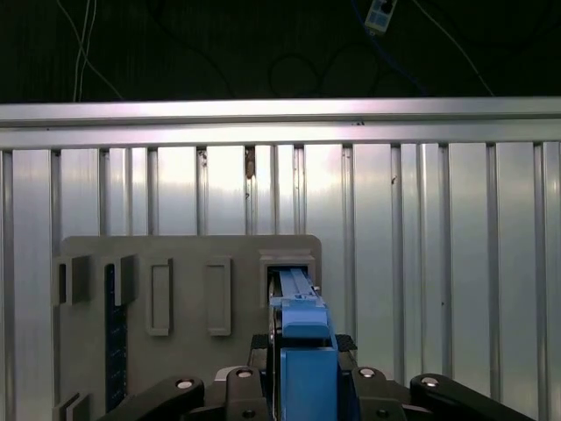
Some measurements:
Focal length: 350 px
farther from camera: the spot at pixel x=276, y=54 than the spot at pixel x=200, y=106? Yes
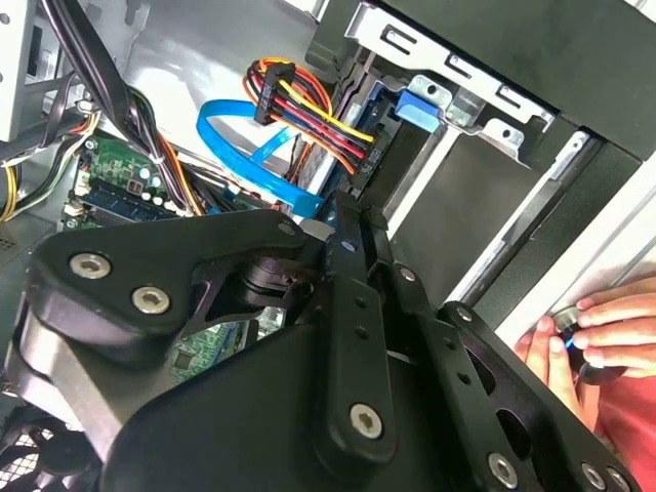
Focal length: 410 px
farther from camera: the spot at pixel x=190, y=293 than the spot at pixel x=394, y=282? No
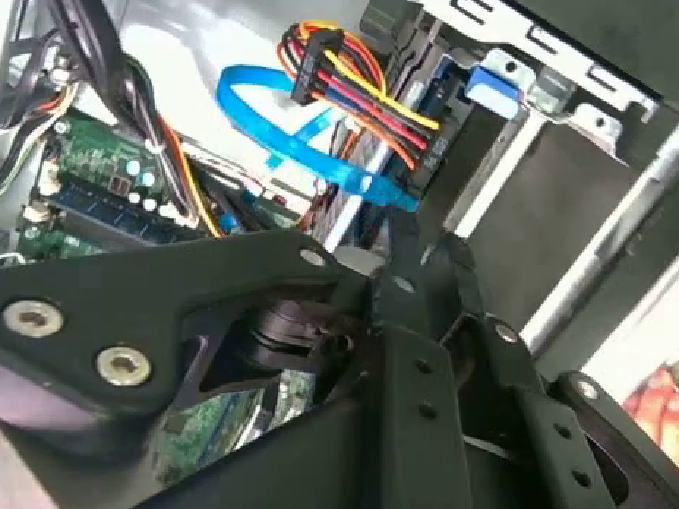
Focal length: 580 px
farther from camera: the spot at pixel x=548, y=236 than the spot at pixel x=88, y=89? No
